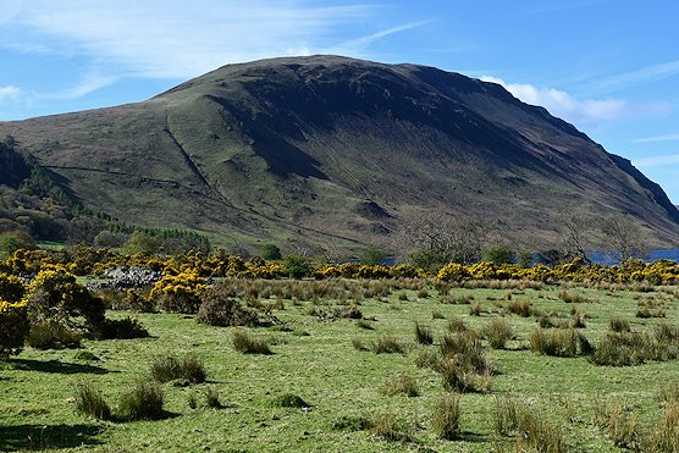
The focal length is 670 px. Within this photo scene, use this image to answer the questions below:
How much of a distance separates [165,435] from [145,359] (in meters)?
7.38

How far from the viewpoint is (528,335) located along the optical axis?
73.6ft

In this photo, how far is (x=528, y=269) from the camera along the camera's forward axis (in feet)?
223

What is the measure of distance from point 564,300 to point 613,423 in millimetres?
27077

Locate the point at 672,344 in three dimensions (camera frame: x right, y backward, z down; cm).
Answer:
(928, -1824, 332)

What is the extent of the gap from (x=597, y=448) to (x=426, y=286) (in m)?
36.5

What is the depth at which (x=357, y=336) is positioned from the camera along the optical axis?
73.6 ft

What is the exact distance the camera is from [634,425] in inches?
393

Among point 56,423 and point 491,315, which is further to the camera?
point 491,315

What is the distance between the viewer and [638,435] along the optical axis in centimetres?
946

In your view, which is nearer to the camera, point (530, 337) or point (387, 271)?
point (530, 337)

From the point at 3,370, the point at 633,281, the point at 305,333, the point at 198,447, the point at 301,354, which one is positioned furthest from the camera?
the point at 633,281

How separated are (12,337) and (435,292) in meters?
29.3

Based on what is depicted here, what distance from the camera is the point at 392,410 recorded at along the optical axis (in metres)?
12.1

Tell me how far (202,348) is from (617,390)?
37.7 ft

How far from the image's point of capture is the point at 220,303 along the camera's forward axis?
86.2 feet

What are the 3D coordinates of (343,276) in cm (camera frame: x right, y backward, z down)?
(40, -5691, 425)

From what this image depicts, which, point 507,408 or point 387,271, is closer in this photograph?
point 507,408

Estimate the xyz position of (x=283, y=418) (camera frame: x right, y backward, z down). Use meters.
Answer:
(-0.95, -11.79, 3.33)

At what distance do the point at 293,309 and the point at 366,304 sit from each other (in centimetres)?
454

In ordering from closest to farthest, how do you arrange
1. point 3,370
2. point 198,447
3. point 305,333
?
1. point 198,447
2. point 3,370
3. point 305,333

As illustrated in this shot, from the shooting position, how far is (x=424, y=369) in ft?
53.9

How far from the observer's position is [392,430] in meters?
10.3
